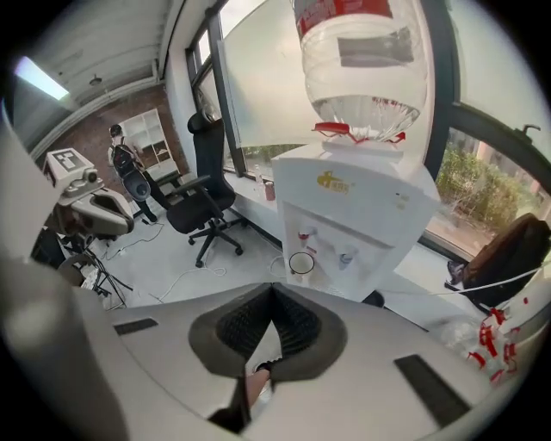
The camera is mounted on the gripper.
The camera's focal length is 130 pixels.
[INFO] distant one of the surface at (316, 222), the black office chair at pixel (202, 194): the black office chair at pixel (202, 194)
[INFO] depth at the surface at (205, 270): 104.2 centimetres
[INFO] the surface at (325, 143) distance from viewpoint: 25.6 centimetres
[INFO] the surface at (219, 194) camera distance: 101.6 centimetres
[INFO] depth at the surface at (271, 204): 100.8 centimetres
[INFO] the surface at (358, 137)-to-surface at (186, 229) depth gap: 62.6 centimetres
